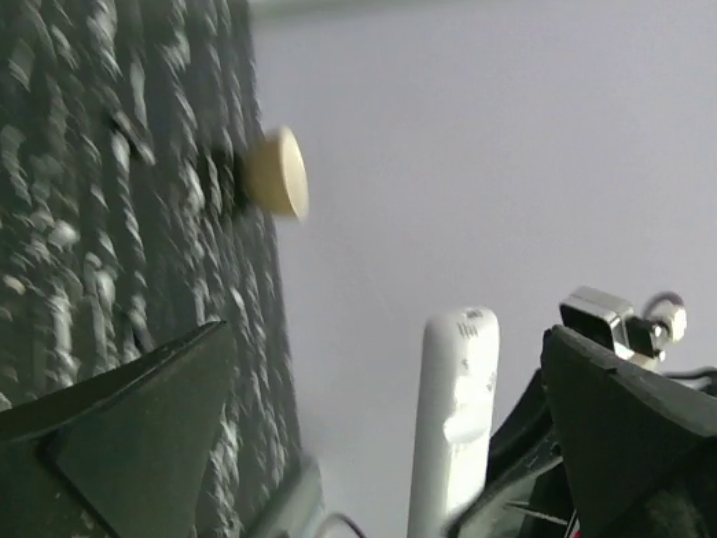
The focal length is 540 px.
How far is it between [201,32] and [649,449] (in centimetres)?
63.4

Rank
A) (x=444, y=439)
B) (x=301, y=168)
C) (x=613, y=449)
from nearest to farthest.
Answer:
(x=613, y=449) < (x=444, y=439) < (x=301, y=168)

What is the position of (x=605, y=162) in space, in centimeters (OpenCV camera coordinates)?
(37.9, -16.4, 79.8)

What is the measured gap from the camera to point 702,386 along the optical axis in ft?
1.125

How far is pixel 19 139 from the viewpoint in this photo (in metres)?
0.313

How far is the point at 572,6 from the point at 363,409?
2.332ft

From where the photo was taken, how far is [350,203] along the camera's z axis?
85.3cm

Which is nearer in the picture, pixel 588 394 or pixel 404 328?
pixel 588 394

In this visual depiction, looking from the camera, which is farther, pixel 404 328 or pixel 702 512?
pixel 404 328

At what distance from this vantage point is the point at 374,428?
84.5 centimetres

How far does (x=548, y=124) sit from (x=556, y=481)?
64.1 cm

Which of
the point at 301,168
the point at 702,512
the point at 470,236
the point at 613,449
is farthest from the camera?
the point at 470,236

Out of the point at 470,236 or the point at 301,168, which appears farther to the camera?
the point at 470,236

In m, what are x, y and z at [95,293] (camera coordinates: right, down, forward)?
(-0.175, 0.016, 0.365)

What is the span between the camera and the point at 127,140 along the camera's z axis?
426mm

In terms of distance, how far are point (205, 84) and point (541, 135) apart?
0.502 metres

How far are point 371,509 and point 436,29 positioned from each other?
30.22 inches

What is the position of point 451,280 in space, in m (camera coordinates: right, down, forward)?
(0.145, 0.018, 0.830)

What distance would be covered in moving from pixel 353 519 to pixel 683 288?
0.623 meters

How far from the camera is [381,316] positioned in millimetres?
844

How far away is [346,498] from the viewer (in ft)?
2.788

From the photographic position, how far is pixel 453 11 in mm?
834

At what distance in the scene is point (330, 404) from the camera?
0.855m
